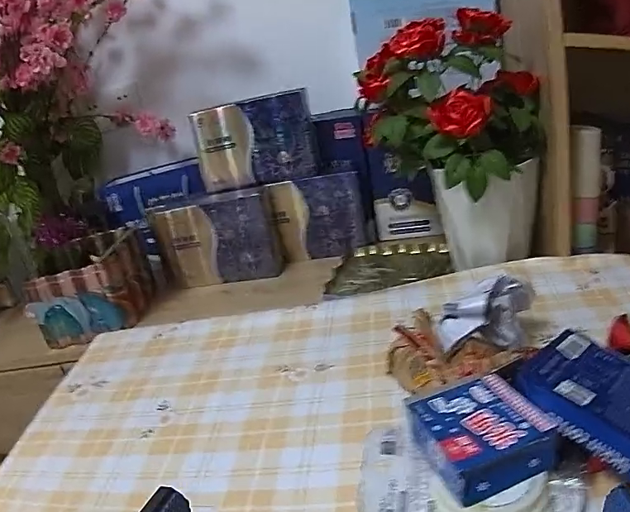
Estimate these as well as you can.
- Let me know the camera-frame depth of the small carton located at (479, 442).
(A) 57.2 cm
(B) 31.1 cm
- (B)
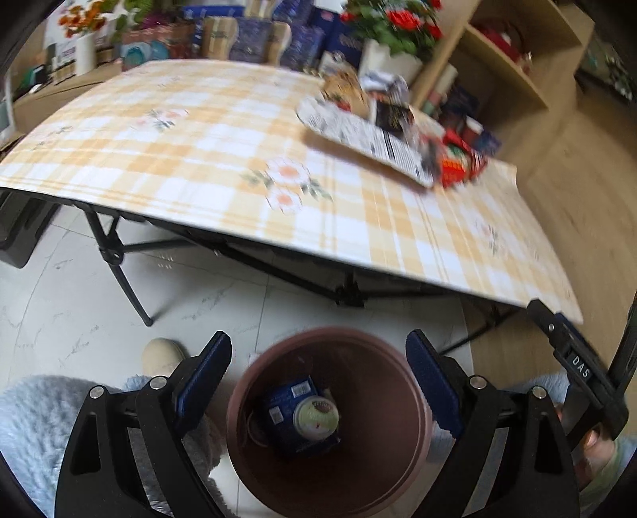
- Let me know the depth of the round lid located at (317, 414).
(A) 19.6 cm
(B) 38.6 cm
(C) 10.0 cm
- (B)
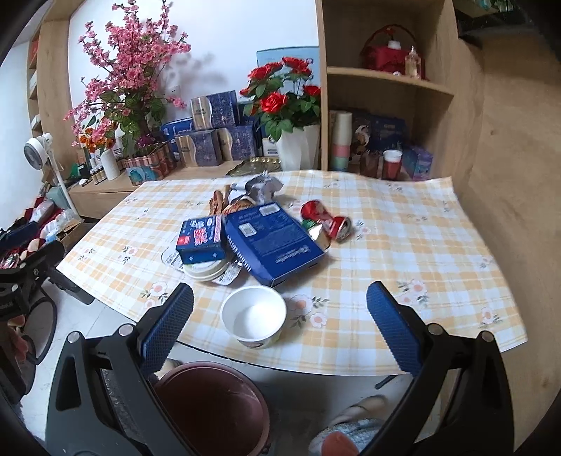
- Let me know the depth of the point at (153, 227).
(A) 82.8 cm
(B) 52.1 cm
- (B)
